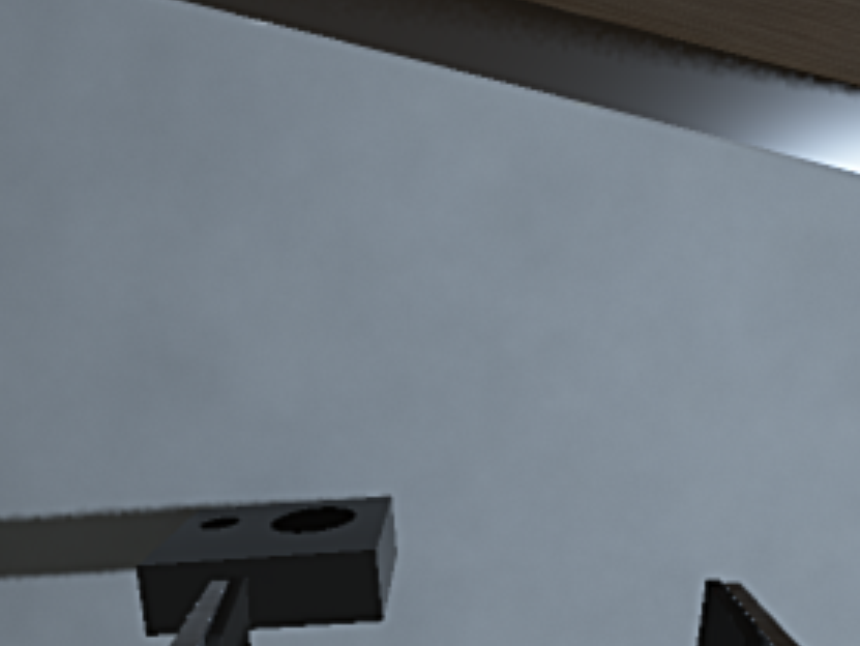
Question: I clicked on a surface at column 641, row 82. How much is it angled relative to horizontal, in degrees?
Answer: 0

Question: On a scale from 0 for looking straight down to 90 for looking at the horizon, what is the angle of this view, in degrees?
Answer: 4

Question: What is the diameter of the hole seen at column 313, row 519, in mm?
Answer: 32

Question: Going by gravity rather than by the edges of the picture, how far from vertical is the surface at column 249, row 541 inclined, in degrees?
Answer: 0

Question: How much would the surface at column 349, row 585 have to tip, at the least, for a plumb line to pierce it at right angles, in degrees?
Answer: 0

